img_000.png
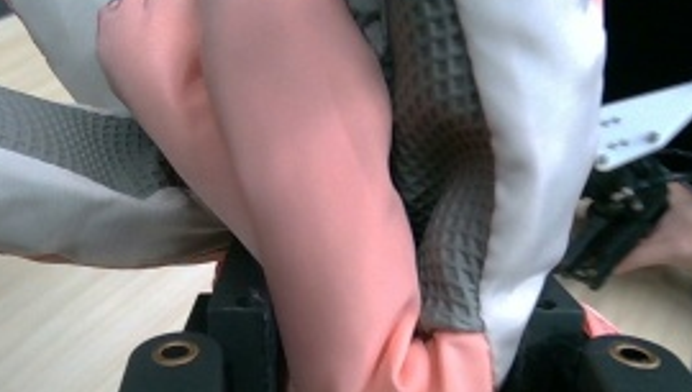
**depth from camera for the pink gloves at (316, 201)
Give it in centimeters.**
6.8

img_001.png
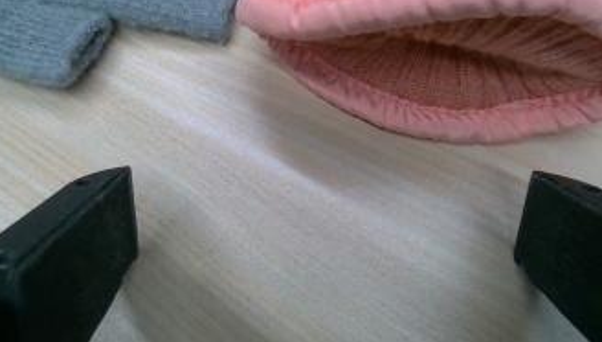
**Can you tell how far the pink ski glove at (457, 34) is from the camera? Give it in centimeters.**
8.7

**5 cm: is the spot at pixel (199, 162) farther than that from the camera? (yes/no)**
yes

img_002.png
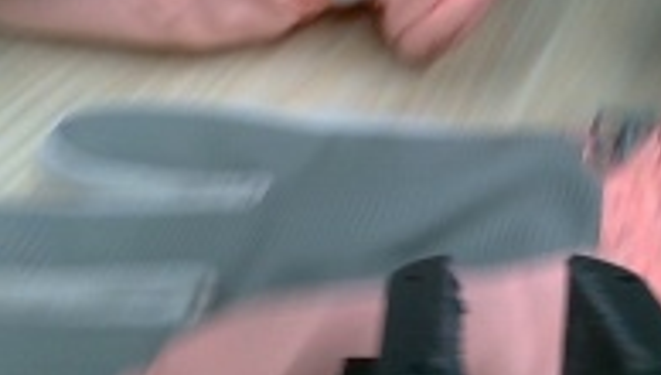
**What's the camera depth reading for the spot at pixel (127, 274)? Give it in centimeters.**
16.7

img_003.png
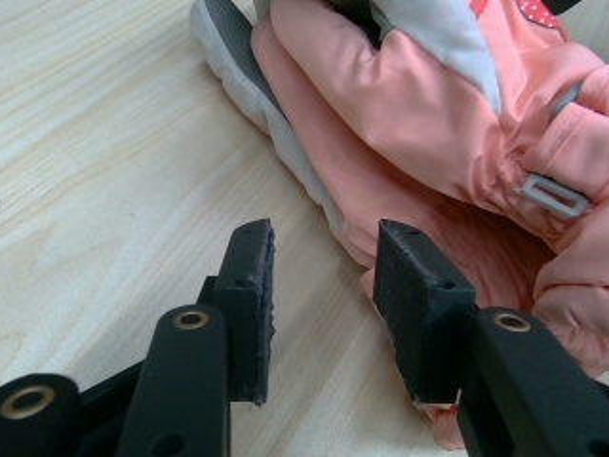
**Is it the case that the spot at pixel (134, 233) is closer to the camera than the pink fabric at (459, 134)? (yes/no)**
no

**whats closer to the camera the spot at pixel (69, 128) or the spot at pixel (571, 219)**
spot at pixel (571, 219)

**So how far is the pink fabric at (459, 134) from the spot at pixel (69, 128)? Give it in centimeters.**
14.8

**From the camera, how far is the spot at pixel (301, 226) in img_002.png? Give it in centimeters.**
18.2

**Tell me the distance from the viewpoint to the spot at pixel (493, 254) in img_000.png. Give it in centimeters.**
7.0

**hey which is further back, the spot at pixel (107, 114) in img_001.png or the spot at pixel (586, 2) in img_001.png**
spot at pixel (107, 114) in img_001.png

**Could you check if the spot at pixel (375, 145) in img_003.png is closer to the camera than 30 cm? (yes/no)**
yes

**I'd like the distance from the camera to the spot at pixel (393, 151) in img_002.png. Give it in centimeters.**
20.0

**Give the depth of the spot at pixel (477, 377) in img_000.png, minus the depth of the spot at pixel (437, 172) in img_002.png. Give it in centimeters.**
-12.4

